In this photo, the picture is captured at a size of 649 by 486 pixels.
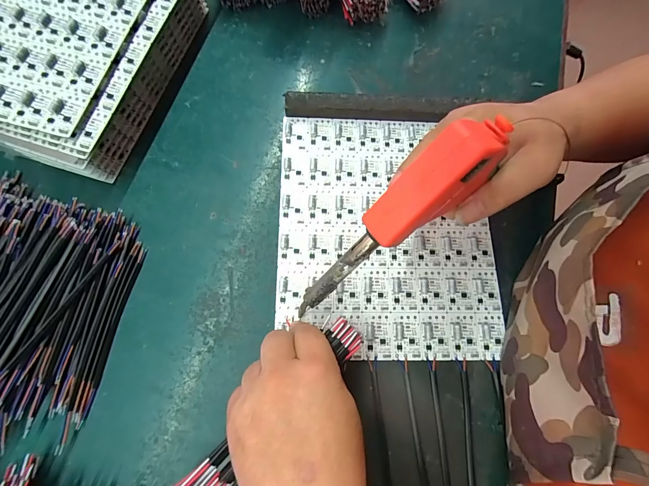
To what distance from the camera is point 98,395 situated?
0.253 meters

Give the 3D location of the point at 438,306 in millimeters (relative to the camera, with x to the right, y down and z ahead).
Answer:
(103, 57, 284)

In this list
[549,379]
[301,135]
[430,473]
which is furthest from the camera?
[301,135]

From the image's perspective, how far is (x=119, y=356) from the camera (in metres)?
0.265

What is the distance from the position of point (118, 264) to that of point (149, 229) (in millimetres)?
40

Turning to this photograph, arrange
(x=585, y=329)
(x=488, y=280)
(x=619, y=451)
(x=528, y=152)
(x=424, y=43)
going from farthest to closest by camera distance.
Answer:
(x=424, y=43) > (x=488, y=280) > (x=528, y=152) > (x=585, y=329) > (x=619, y=451)

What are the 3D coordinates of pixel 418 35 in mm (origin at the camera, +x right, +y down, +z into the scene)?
(112, -247, 373)

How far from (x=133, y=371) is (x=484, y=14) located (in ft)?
1.793

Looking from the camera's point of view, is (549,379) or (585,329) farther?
(549,379)

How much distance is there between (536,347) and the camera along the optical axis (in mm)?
204

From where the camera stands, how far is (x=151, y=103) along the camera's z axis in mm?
332

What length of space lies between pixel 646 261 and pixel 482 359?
136mm

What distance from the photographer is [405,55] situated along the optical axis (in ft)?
1.197

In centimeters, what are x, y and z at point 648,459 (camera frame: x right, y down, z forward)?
(13.0, 8.7, 12.6)

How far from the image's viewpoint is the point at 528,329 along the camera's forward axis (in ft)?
0.710

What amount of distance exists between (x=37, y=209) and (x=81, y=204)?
31mm

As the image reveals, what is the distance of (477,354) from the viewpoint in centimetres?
27.5

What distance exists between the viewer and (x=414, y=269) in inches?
11.51

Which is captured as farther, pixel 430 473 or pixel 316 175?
pixel 316 175

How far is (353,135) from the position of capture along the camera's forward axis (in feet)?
1.076

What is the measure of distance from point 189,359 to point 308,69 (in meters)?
0.322

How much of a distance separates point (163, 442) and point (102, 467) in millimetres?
48

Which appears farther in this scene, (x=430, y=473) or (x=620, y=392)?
(x=430, y=473)
